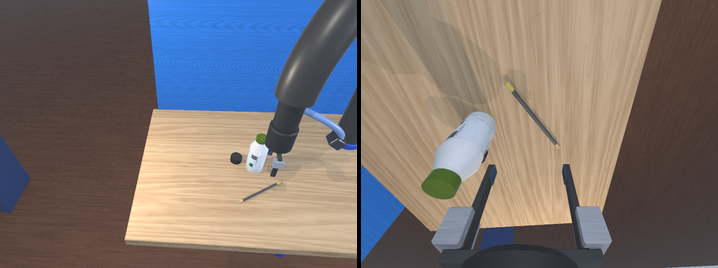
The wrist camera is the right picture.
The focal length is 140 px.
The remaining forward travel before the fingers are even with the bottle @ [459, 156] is 0.7 inches.
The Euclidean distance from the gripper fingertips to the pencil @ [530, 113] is 4.2 inches.
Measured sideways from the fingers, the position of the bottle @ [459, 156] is 2.9 inches left.
